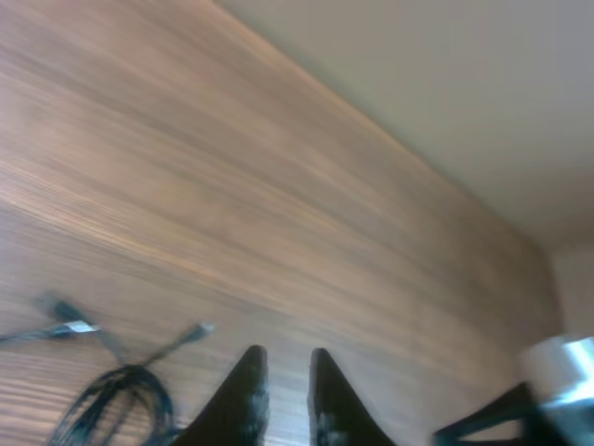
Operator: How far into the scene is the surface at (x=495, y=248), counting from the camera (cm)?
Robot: It's 85.4 cm away.
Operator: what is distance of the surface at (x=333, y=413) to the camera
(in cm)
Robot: It's 6.3 cm away.
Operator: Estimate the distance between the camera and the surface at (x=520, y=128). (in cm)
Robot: About 68.6 cm from the camera.
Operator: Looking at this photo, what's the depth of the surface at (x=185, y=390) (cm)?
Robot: About 35.9 cm.
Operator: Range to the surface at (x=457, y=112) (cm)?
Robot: The depth is 67.5 cm.
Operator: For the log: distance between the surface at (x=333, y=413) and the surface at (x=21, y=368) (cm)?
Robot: 31.9 cm or so.
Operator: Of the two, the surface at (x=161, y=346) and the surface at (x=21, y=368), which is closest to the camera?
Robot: The surface at (x=21, y=368) sits closer.
